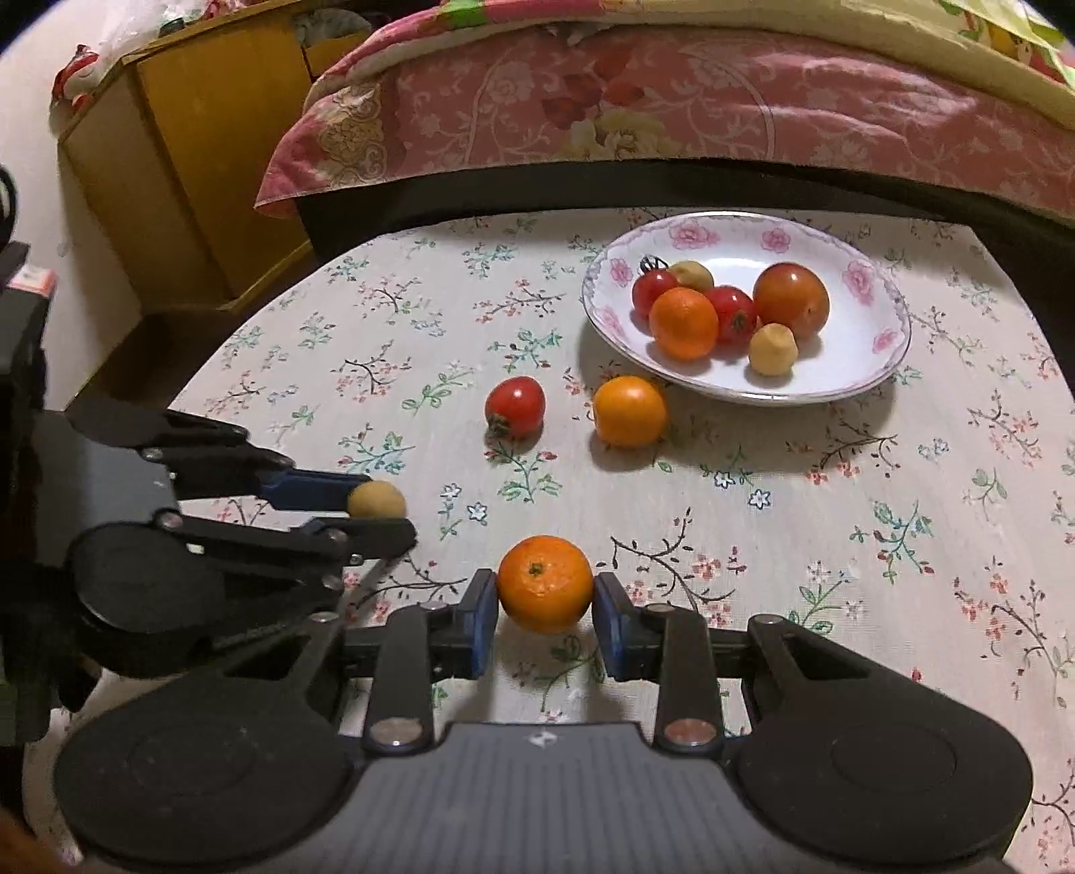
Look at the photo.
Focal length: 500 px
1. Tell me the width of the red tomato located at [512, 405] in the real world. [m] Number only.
0.029
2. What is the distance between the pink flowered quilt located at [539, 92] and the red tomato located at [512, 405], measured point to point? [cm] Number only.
27.7
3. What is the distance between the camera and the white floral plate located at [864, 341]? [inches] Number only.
8.9
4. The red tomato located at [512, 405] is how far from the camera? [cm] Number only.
22.8
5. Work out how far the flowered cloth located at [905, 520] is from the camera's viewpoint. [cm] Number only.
17.5
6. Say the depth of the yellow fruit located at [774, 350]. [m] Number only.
0.216
